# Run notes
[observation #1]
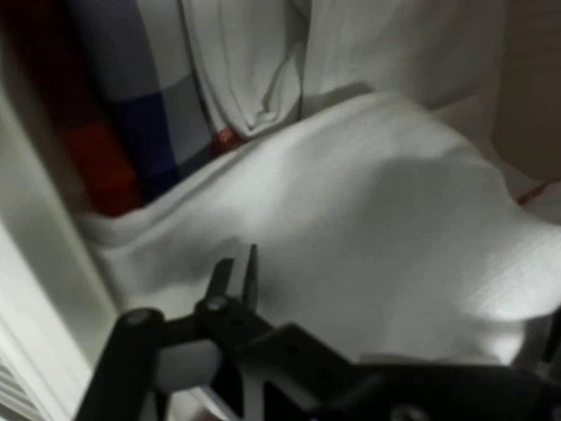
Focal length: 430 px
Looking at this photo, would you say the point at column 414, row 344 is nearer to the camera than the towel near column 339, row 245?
yes
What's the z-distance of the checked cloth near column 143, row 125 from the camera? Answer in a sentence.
The camera is 6.8 in from the checked cloth near column 143, row 125.
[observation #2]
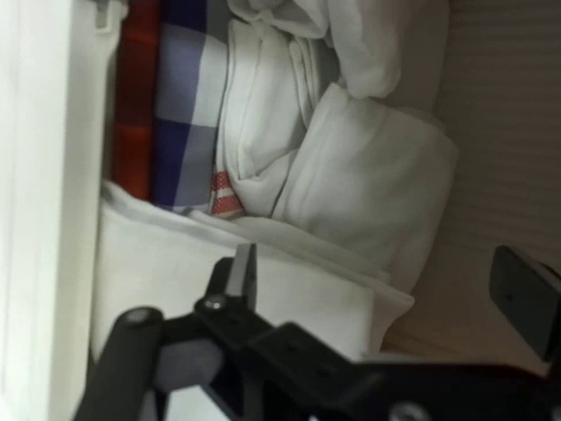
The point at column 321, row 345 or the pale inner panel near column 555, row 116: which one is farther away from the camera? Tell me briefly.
Farther: the pale inner panel near column 555, row 116
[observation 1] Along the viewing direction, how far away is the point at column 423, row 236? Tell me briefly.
5.9 in.
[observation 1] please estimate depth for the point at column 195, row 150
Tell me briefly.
Its depth is about 7.6 in.
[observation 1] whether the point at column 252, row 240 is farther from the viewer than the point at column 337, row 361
yes
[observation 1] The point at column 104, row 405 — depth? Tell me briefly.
I'd say 3.2 in.
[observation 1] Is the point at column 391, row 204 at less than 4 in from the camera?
no
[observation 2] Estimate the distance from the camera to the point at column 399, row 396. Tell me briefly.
Somewhere near 3.0 in.
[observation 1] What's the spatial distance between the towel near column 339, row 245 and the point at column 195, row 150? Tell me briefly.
3.1 in
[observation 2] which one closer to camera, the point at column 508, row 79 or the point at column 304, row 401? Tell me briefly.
Pretty sure it's the point at column 304, row 401.
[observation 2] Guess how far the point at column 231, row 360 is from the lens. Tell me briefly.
The point at column 231, row 360 sits about 4.2 in away.
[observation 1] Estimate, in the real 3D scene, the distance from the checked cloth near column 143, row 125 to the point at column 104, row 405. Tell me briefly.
Estimated: 4.6 in.
